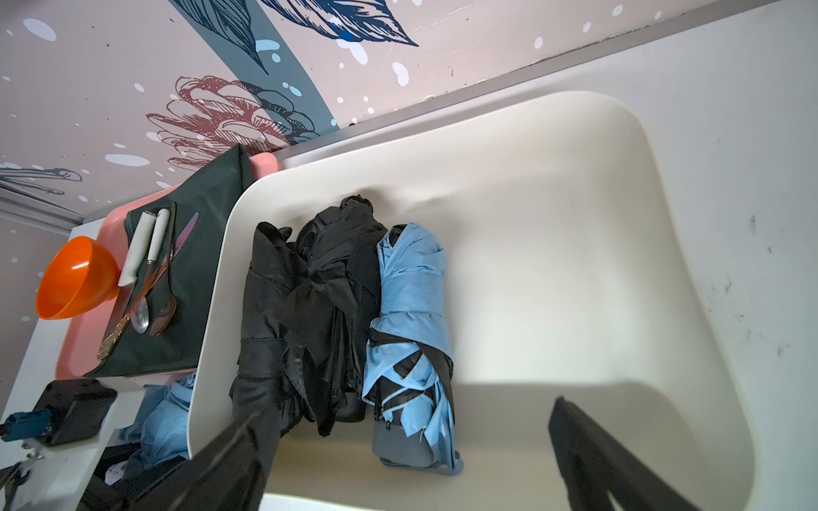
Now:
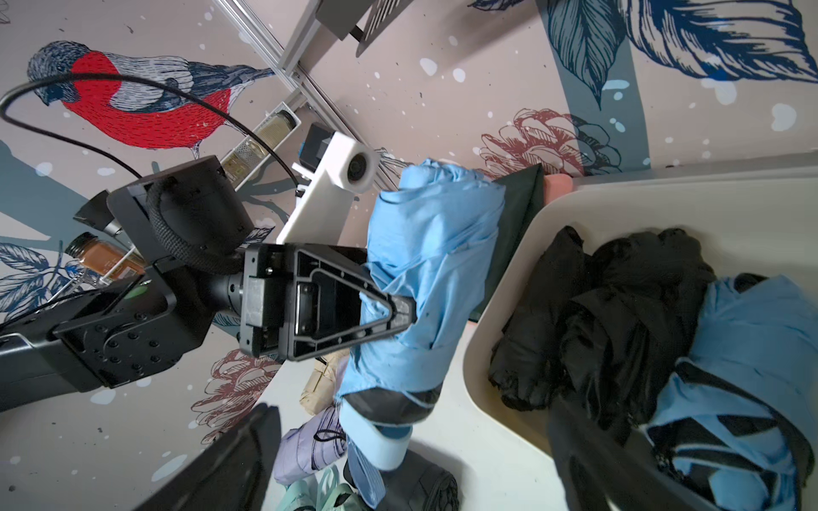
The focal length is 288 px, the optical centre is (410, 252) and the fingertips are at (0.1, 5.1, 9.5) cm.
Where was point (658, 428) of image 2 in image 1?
[369, 393]
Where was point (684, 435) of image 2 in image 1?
[383, 391]
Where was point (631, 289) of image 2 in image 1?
[325, 274]
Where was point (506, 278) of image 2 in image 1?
[217, 307]
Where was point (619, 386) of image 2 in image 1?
[328, 380]
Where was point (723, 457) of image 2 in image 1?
[404, 396]
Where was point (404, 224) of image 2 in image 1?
out of view
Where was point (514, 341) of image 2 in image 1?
[244, 377]
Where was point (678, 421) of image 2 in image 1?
[377, 381]
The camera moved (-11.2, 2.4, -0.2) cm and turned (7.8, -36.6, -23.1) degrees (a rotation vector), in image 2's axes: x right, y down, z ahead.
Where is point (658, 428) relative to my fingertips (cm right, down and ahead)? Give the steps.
Same point in image 1: (369, 393)
Lens distortion: small
Corrected for the turn = (369, 393) rotated by (-7.8, 36.6, 23.1) degrees = (491, 463)
Parallax in x = 491 - 658 = -167 px
Pixels from centre = 491 - 410 = 81 px
Depth = (focal length * move right - pixels from centre * move ahead) / parallax = (288 * (-11.2) - 81 * (-0.2)) / (-167) = (-3225.6 - (-16.2)) / (-167) = -3209.4 / (-167) = 19.2 cm
Right of the camera ~ 16.6 cm
Down from the camera ~ 11.0 cm
From the fingertips = (right, down, depth) - fingertips = (16.6, 11.0, 19.2) - (0.1, 5.1, 9.5) = (16.5, 5.9, 9.7) cm
If I closed now, would that point be between the fingertips? no
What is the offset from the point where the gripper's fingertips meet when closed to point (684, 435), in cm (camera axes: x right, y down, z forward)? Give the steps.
Same point in image 1: (383, 391)
Lens distortion: small
Corrected for the turn = (383, 391) rotated by (-7.8, 36.6, 23.1) degrees = (507, 474)
Parallax in x = 507 - 684 = -177 px
Pixels from centre = 507 - 410 = 97 px
Depth = (focal length * move right - pixels from centre * move ahead) / parallax = (288 * (-11.2) - 97 * (-0.2)) / (-177) = (-3225.6 - (-19.4)) / (-177) = -3206.2 / (-177) = 18.1 cm
Right of the camera ~ 17.3 cm
Down from the camera ~ 10.8 cm
From the fingertips = (right, down, depth) - fingertips = (17.3, 10.8, 18.1) - (0.1, 5.1, 9.5) = (17.2, 5.7, 8.6) cm
If I closed now, would that point be between the fingertips? no
